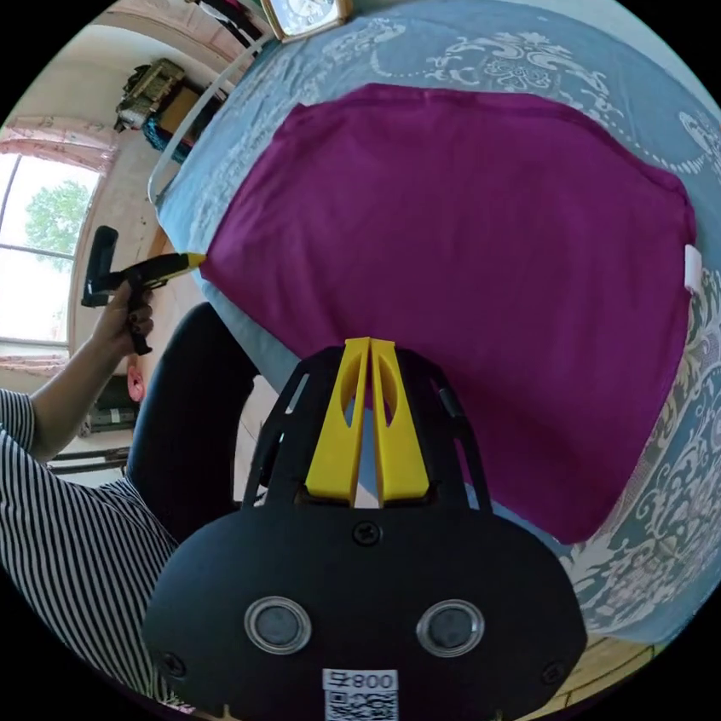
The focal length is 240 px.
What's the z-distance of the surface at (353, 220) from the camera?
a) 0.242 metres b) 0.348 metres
b)

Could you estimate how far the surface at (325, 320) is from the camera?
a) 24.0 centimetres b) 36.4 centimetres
b)

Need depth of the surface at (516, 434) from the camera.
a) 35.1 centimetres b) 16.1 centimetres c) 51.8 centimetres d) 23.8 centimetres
d)

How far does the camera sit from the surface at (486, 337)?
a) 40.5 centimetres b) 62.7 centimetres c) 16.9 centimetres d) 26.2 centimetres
d)

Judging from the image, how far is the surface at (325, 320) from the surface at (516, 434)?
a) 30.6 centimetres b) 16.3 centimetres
a)

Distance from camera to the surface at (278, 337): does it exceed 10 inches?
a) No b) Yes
b)

